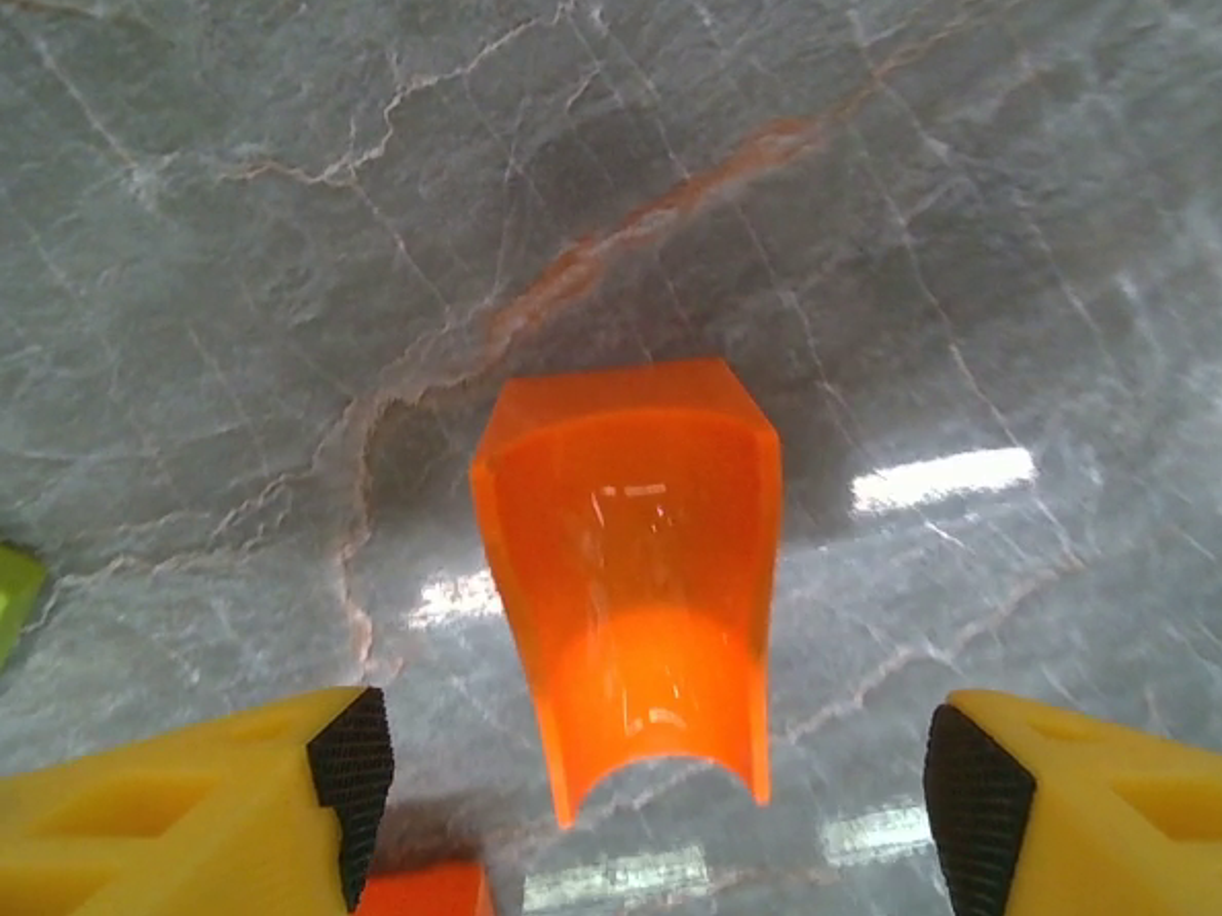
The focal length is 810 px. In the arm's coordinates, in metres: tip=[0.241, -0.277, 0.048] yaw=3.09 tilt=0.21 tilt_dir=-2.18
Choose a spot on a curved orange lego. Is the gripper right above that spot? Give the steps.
Curved orange lego: at (627, 483)
Going straight down, the gripper lands at: (647, 670)
Offset right in the image ≈ -0.002 m
Offset up in the image ≈ 0.027 m
Image right, in the arm's axes = (cos(yaw), sin(yaw)) = (cos(3.09), sin(3.09)) = (-0.999, 0.052)
Image up, in the arm's axes = (-sin(yaw), cos(yaw)) = (-0.052, -0.999)
Move = offset right × image right + offset up × image up = -0.002 × (-0.999, 0.052) + 0.027 × (-0.052, -0.999) = (0.001, -0.027) m
New position = tip + move = (0.241, -0.277) + (0.001, -0.027) = (0.242, -0.304) m
Distance to move = √(0.001² + (-0.027)²) = 0.027 m
Lined up (within 0.02 m)? 0.027 ≥ 0.02, so no
